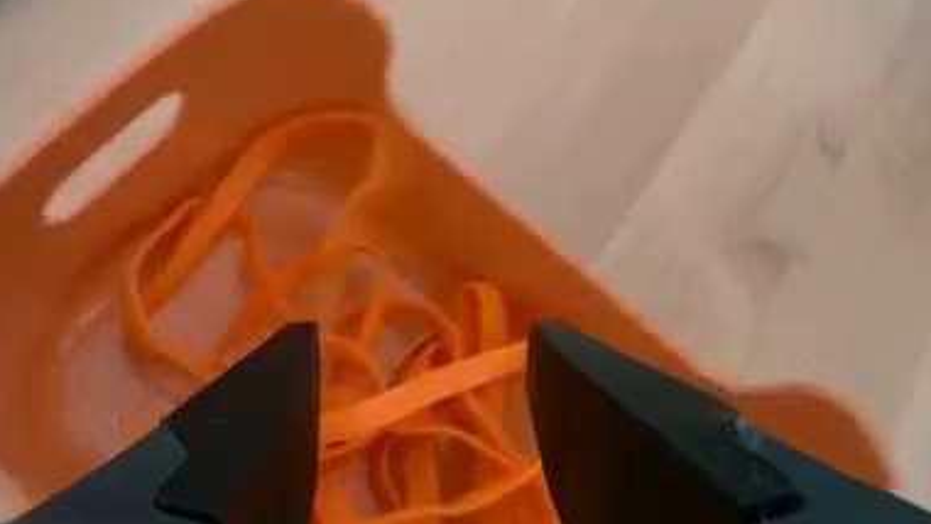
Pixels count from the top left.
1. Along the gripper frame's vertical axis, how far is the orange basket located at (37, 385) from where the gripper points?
25mm down
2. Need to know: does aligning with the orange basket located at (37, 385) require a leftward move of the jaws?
Yes
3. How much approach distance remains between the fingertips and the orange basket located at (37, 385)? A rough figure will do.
37mm
